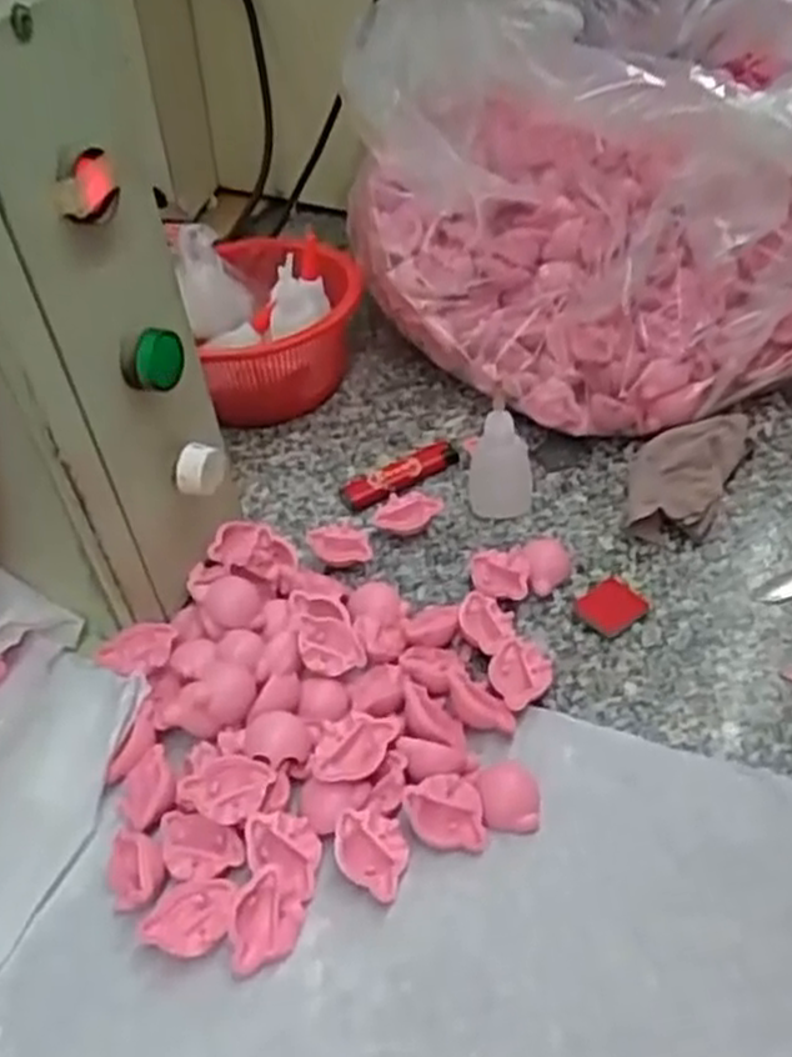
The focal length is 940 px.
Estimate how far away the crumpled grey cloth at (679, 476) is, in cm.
53.2
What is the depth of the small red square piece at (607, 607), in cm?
47.5
